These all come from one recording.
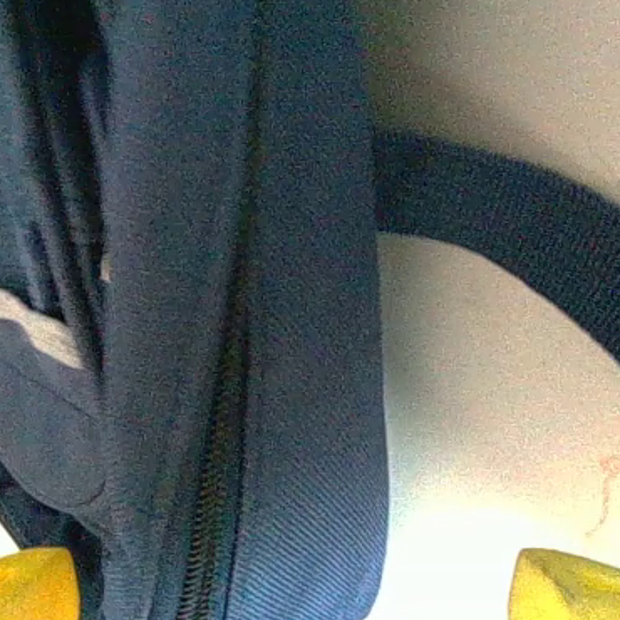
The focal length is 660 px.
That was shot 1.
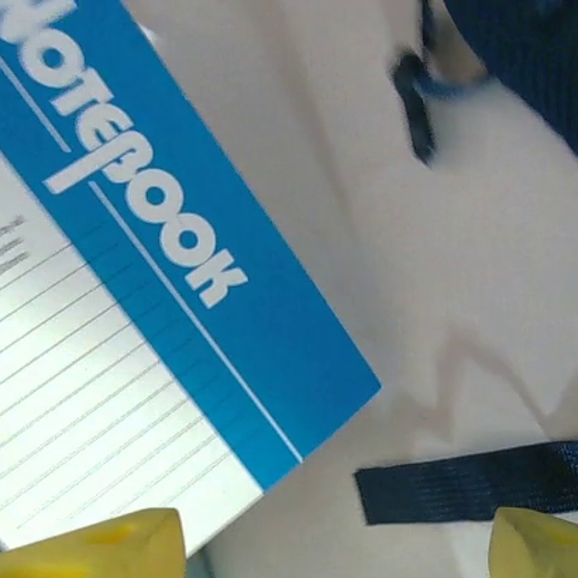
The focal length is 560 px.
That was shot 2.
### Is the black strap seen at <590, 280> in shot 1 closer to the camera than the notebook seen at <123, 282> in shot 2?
yes

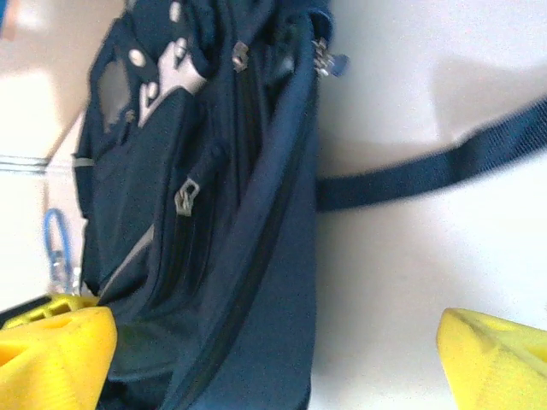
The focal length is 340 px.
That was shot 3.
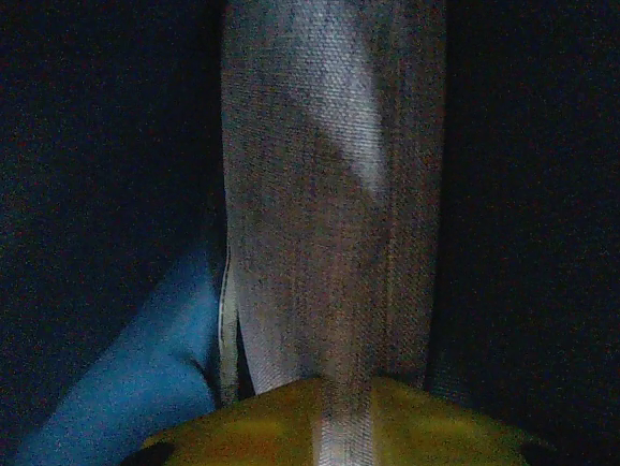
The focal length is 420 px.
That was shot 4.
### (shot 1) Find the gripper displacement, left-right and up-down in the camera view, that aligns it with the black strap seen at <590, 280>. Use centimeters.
5.1 centimeters to the right, then 3.1 centimeters up

